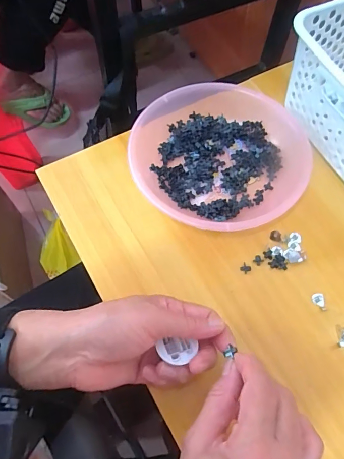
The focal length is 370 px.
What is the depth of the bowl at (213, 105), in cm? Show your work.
Opposite edges: (127, 157), (312, 157)
Physical size ≈ 20.5 cm
Size in pixels = 312 - 127 = 185 px
Depth = focal length × physical size / size in pixels = 370 × 20.5 / 185 = 41.0 cm
